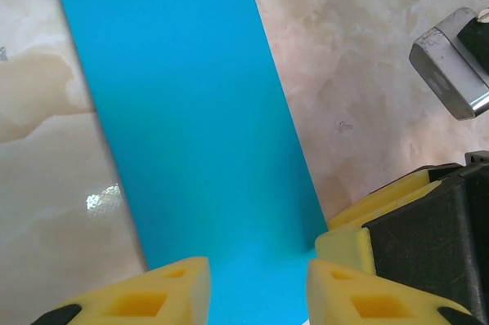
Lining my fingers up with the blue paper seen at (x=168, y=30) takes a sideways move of 1.6 inches to the left.
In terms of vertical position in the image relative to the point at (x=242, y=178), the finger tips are further down.
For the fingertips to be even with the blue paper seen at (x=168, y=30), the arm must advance 3.3 inches.
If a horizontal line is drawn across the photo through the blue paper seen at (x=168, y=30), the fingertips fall below it.
